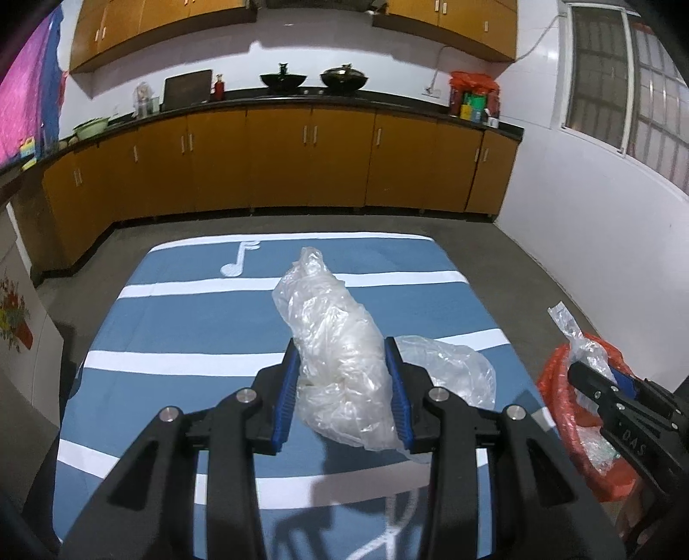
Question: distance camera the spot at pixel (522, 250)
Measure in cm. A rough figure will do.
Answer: Roughly 163 centimeters.

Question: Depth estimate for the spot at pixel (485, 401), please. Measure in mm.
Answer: Roughly 95 millimeters.

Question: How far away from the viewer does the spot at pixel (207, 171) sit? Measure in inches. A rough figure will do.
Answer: Roughly 54 inches.

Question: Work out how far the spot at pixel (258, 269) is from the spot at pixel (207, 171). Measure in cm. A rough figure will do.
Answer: Roughly 138 centimeters.

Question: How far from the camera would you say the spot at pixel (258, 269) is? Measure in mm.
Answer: Roughly 377 millimeters.

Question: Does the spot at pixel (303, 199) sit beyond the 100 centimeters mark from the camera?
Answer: Yes.

